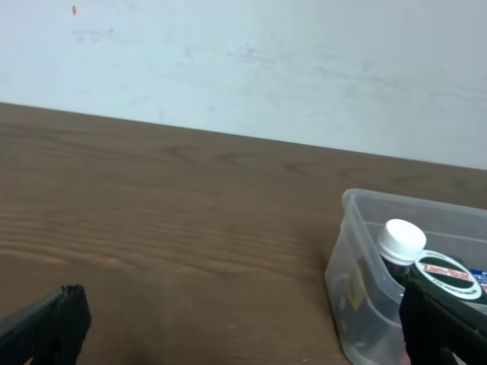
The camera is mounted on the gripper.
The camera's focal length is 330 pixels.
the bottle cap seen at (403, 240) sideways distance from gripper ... 11.8cm right.
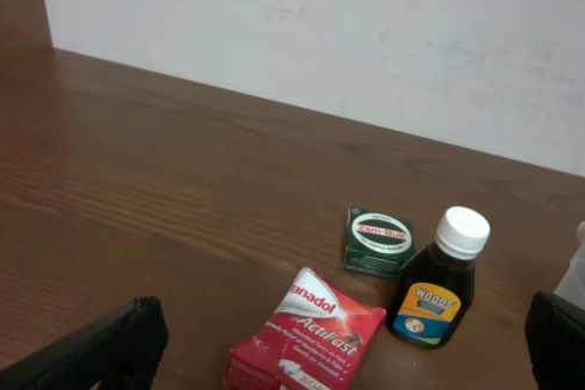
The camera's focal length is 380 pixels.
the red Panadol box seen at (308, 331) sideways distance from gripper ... 1.7cm left.
